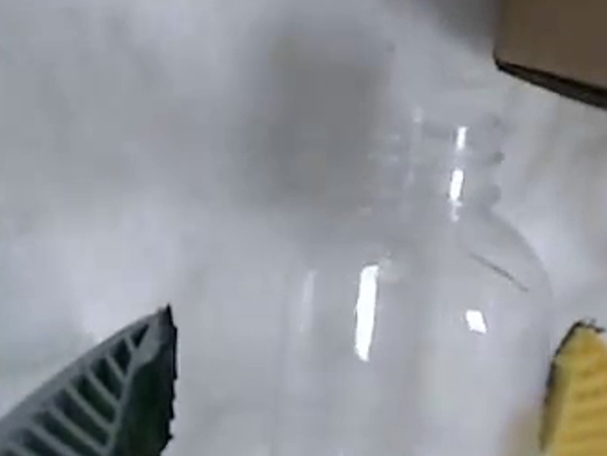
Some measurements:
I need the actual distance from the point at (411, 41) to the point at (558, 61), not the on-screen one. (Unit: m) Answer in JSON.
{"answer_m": 0.033}
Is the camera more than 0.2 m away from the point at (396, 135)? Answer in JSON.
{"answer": false}
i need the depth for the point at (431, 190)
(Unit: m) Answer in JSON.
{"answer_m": 0.151}
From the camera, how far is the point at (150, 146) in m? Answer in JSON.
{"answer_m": 0.141}
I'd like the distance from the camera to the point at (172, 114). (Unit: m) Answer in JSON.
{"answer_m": 0.141}
